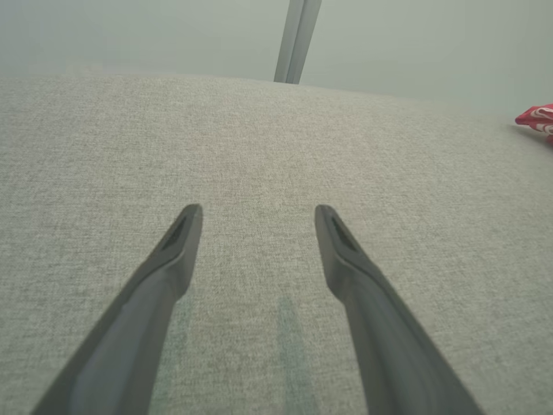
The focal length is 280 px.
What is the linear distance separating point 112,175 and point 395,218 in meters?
0.18

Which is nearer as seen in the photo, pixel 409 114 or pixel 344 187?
pixel 344 187

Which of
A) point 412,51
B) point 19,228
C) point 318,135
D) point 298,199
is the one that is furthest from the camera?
point 412,51

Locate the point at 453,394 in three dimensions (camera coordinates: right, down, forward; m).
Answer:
(0.034, 0.036, 0.056)

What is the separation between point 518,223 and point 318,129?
16.8 cm

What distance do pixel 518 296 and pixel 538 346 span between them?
1.11 inches

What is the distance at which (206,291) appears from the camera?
0.417 ft

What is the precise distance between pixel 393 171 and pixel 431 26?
0.66 metres

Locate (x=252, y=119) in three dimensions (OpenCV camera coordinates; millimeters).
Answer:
(-20, -76, 240)

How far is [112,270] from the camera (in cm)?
12.2

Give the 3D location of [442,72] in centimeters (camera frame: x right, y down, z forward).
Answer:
(45.4, -37.0, 79.0)

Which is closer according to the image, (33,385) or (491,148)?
(33,385)

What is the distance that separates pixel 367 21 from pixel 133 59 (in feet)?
1.68

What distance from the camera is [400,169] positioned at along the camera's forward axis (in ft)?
0.77

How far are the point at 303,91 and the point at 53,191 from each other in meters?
0.25

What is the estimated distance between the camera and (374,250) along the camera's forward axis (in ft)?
0.55

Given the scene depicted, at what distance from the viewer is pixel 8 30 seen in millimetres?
421

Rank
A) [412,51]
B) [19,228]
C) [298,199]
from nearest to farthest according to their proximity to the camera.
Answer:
[19,228]
[298,199]
[412,51]

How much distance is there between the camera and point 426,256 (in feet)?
0.57

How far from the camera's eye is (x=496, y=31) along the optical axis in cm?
73.8

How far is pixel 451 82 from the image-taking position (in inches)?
32.32

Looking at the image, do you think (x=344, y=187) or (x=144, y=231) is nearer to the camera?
(x=144, y=231)

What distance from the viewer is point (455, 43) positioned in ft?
2.40
